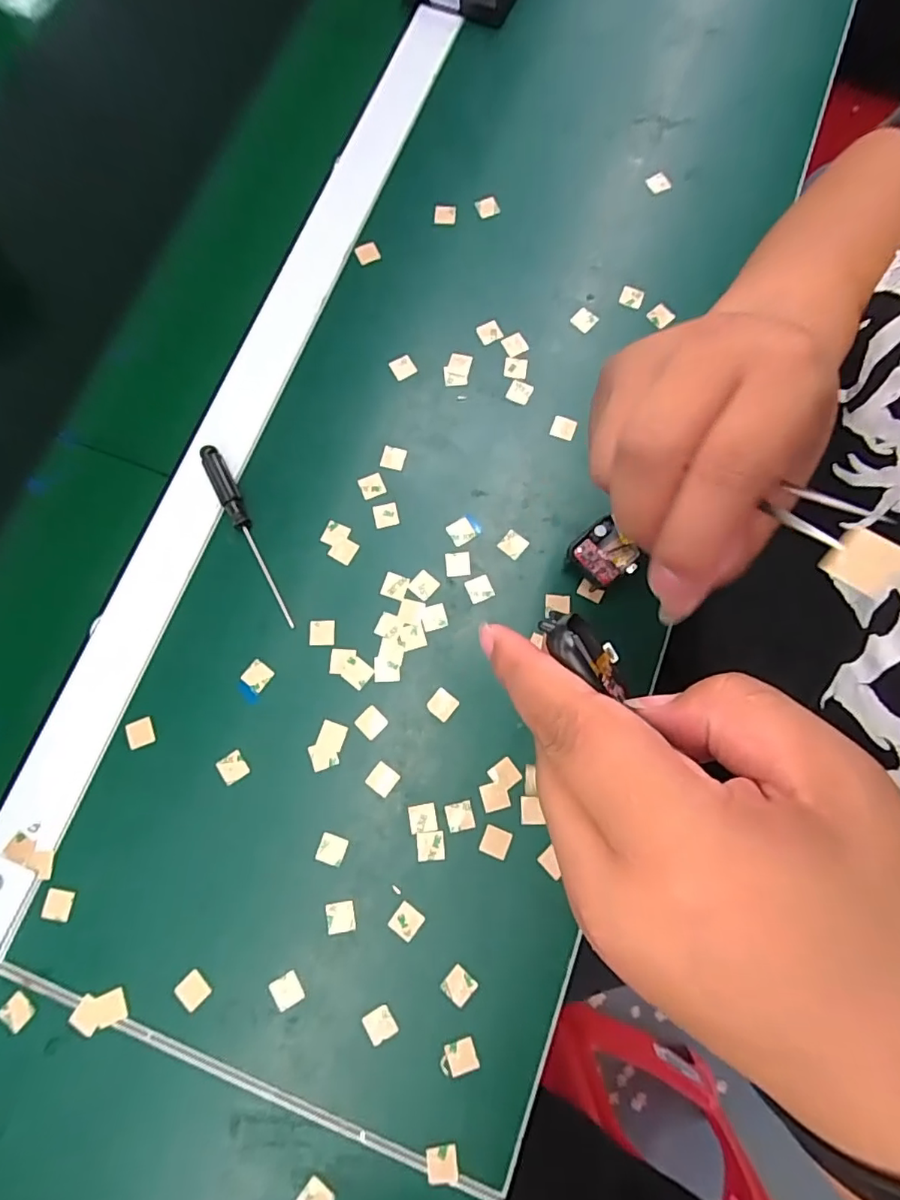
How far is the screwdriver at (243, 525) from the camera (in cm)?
35.4
